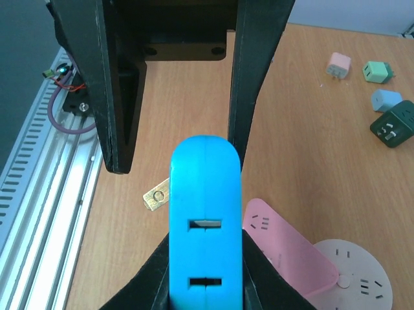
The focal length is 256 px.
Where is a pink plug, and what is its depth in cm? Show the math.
Pixel: (338, 64)
Opposite edges: (334, 76), (343, 55)
Size in pixels = sqrt((343 - 334)^2 + (76 - 55)^2) = 23 px
Physical size: about 4.8 cm
Distance from the camera = focal length * physical size / size in pixels = 256 * 4.8 / 23 = 53.4 cm
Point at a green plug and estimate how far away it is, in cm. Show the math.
Pixel: (376, 71)
Opposite edges: (376, 82), (378, 61)
Size in pixels = sqrt((378 - 376)^2 + (82 - 61)^2) = 21 px
Physical size: about 4.5 cm
Distance from the camera = focal length * physical size / size in pixels = 256 * 4.5 / 21 = 54.9 cm
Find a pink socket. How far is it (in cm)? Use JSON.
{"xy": [291, 248], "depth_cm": 29.9}
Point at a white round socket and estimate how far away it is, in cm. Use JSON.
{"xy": [353, 274], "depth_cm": 29.8}
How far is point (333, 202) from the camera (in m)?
0.393
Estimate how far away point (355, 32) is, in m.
0.629
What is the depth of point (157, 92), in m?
0.466
